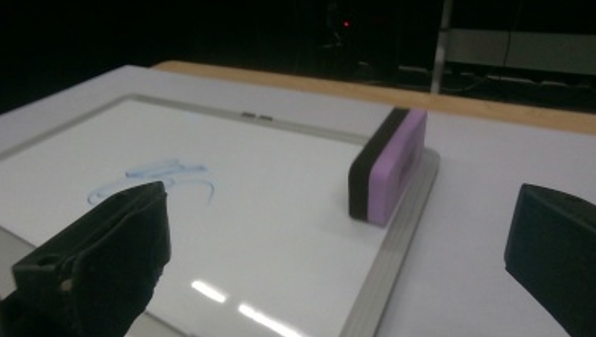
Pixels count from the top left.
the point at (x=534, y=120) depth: 41.4 cm.
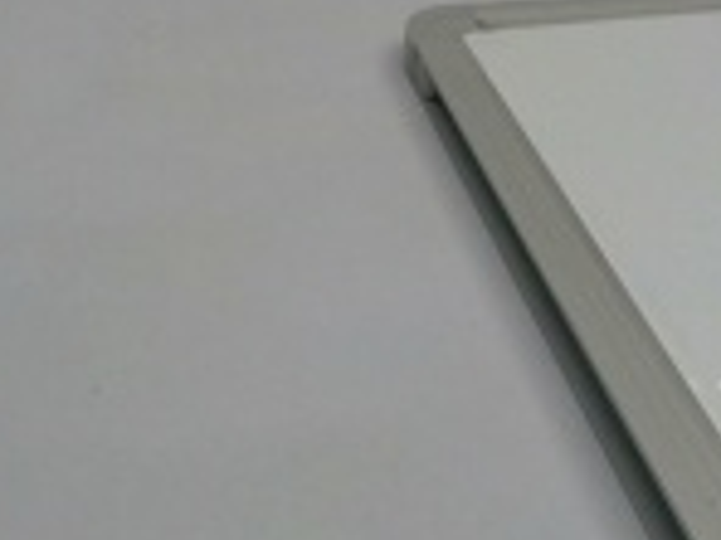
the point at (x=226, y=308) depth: 24.3 cm.
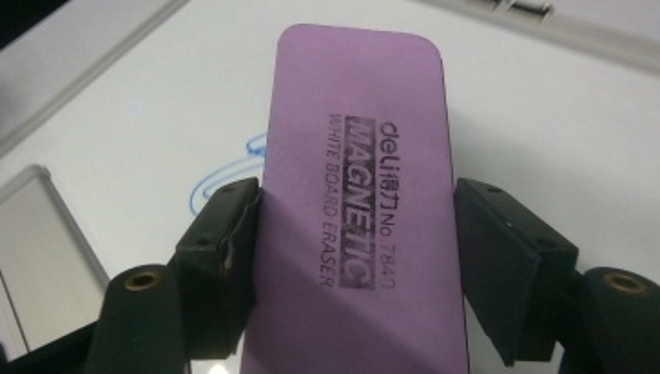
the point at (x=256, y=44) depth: 26.0 cm.
